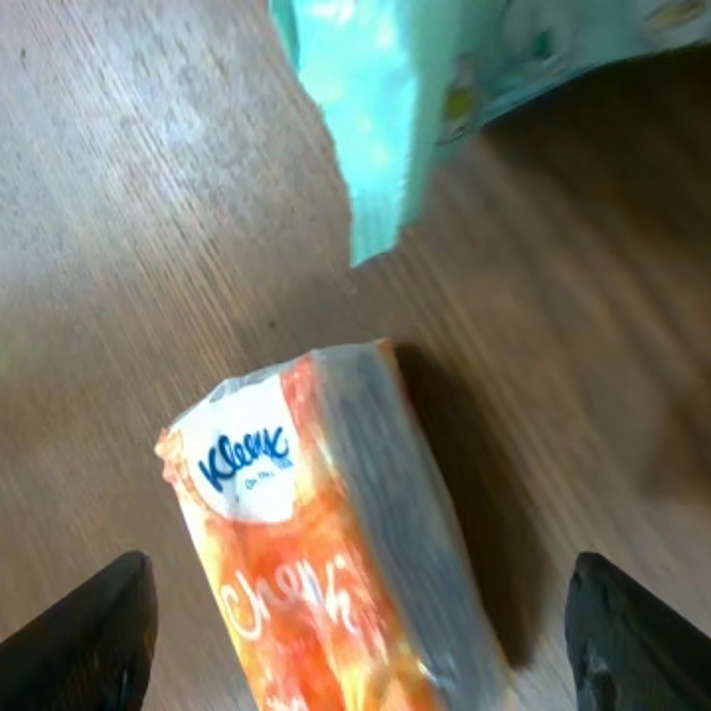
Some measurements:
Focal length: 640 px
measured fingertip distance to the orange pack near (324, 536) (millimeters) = 21
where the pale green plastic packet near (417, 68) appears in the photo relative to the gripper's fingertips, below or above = above
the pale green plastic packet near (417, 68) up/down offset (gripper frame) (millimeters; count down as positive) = -70
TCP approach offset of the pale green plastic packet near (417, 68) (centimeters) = 1.7
